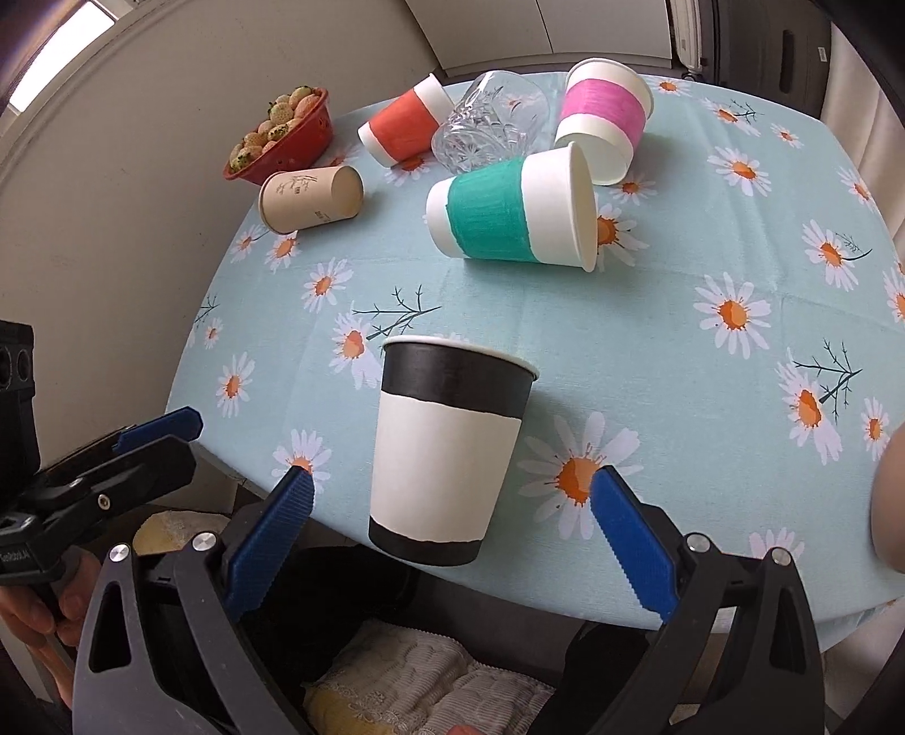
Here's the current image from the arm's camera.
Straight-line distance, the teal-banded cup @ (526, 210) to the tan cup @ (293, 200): 22.5 cm.
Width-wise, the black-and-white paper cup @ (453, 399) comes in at 5.8 cm.
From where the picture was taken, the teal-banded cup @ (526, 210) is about 15.7 cm away.
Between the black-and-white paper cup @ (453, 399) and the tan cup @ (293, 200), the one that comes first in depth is the black-and-white paper cup.
